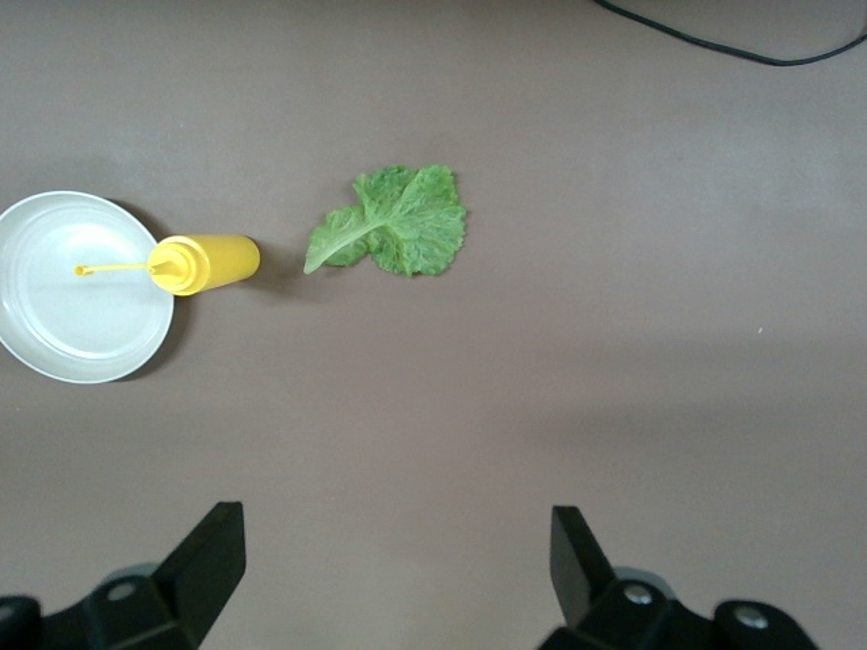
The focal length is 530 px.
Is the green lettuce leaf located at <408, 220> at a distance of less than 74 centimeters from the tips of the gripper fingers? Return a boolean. true
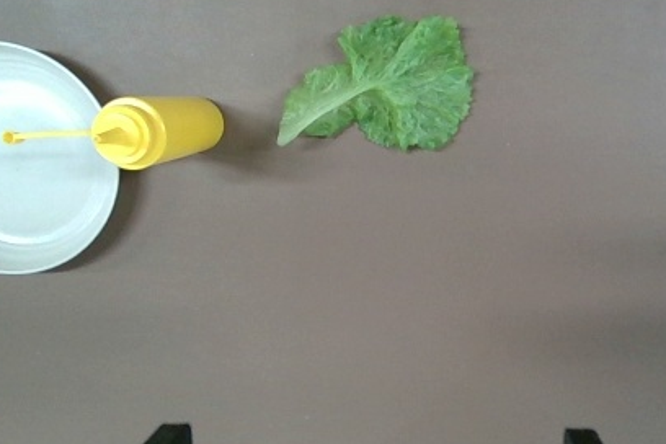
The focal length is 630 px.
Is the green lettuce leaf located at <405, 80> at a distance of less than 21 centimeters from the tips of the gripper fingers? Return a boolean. false
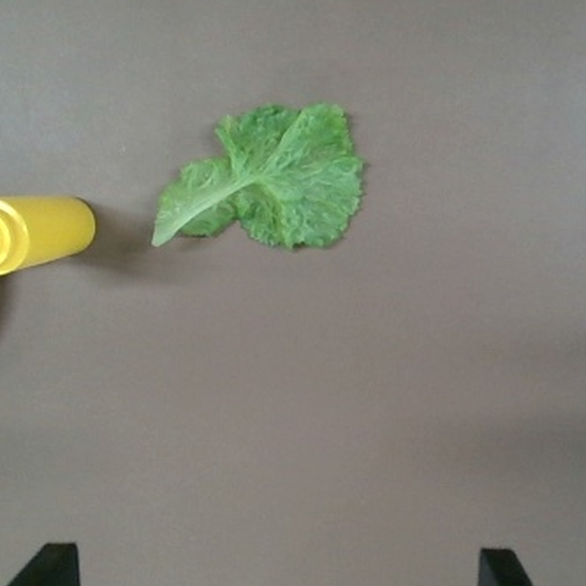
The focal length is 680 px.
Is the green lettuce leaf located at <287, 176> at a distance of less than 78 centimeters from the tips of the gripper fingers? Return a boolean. true
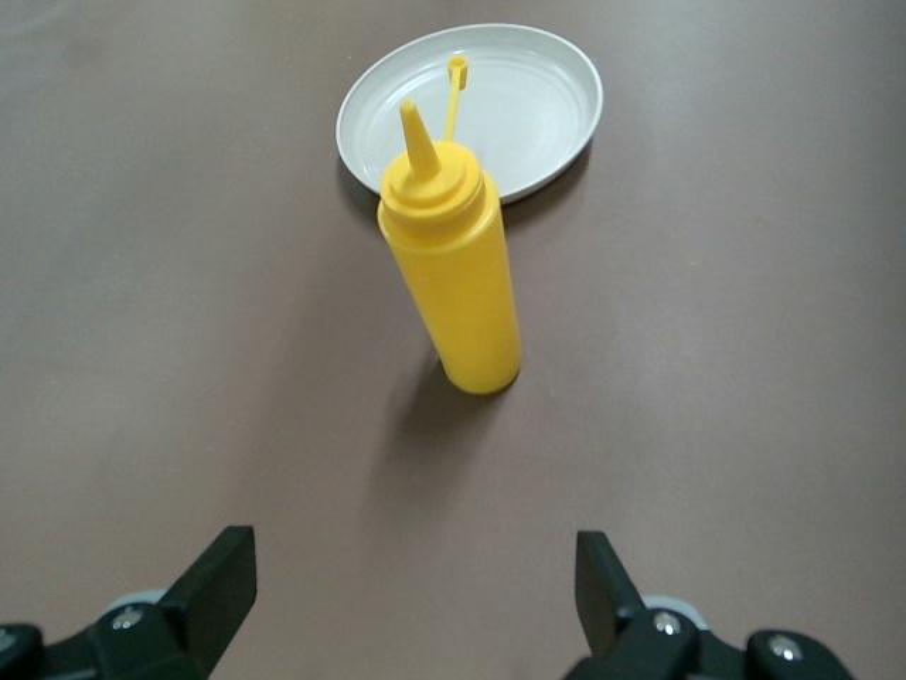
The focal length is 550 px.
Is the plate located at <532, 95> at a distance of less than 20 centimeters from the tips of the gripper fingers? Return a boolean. false
